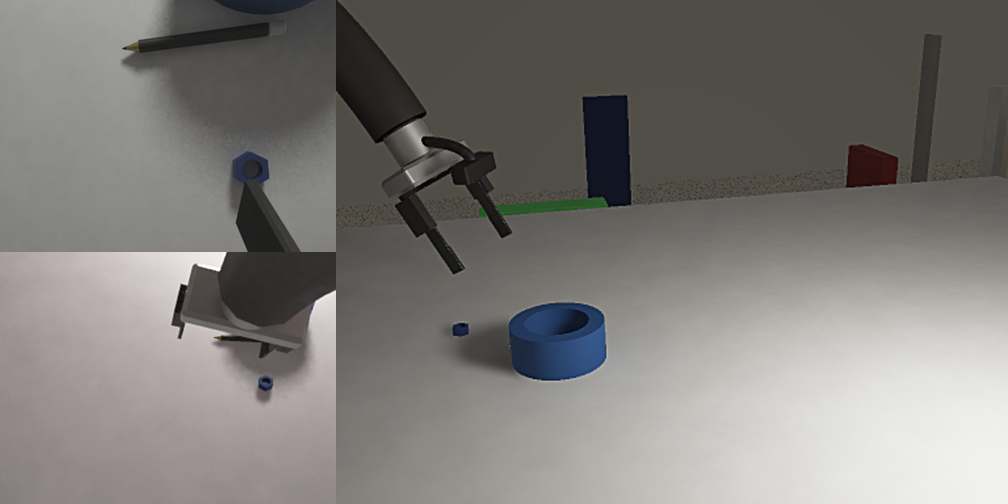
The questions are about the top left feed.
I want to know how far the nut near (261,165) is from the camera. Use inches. 7.3 inches from the camera.
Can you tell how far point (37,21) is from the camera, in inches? I'd estimate 8.1 inches.
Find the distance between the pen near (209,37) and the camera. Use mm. Its depth is about 191 millimetres.
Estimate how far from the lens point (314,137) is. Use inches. Close to 7.6 inches.
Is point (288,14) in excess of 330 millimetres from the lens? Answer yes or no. no
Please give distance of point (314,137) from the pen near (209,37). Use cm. Around 9.1 centimetres, point to point.
